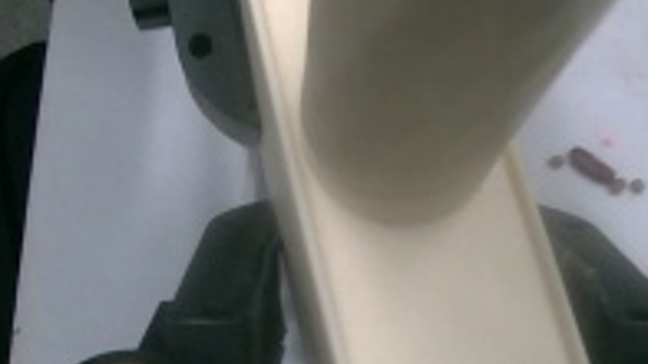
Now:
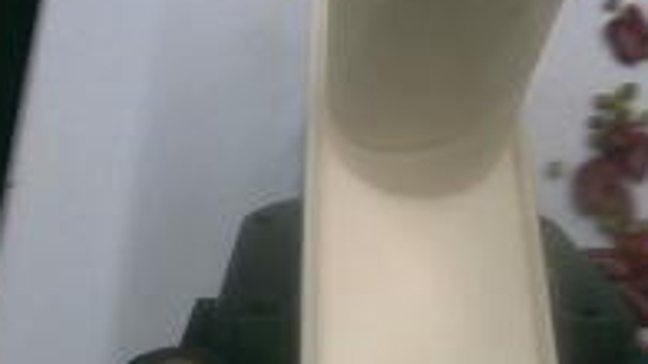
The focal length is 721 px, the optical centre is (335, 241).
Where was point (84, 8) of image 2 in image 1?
[77, 141]
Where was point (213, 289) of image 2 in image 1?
out of view
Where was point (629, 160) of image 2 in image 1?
hidden
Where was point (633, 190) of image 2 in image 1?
hidden
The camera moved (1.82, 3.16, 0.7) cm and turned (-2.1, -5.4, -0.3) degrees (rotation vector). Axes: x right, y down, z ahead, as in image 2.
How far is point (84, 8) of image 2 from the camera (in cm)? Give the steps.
In image 1: (77, 141)
Lens distortion: small
Corrected for the turn = (77, 141) rotated by (2.1, 5.4, 0.3) degrees = (151, 116)
Shift in y = 116 - 8 = 108 px
Pixels from centre = 116 - 241 = -125 px
Depth = (focal length · move down - pixels from centre · move ahead) / shift = (721 · 3.16 - (-125) · 0.7) / 108 = (2278.36 - (-87.5)) / 108 = 2365.86 / 108 = 21.9 cm
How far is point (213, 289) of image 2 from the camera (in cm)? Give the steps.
In image 1: out of view, so can't triangulate
Depth by eye ≈ 17.1 cm
